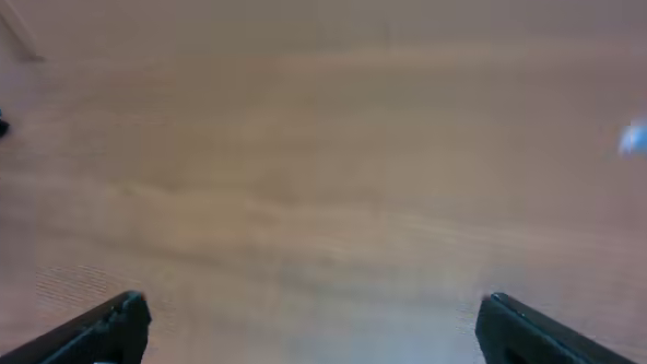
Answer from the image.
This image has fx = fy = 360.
<question>What's the distance to the surface at (x=281, y=11) from the camera position? Answer in centimetres.</question>
<answer>60.7 cm</answer>
<question>distance camera the surface at (x=281, y=81)
Answer in centimetres.</question>
<answer>54.8 cm</answer>
<question>For this image, determine the depth of the surface at (x=92, y=336). Answer in centimetres.</question>
<answer>7.0 cm</answer>
<question>I'm wondering how far the surface at (x=281, y=11) is from the surface at (x=218, y=207). Answer in centimetres.</question>
<answer>40.9 cm</answer>
<question>If I'm looking through this camera, how far away is the surface at (x=513, y=256)? Answer in centimetres.</question>
<answer>26.6 cm</answer>
<question>Please determine whether the surface at (x=393, y=155) is closer to the camera than the surface at (x=386, y=258). True or false?</question>
<answer>false</answer>
<question>Estimate depth: the surface at (x=218, y=207). Answer in centimetres.</question>
<answer>35.5 cm</answer>
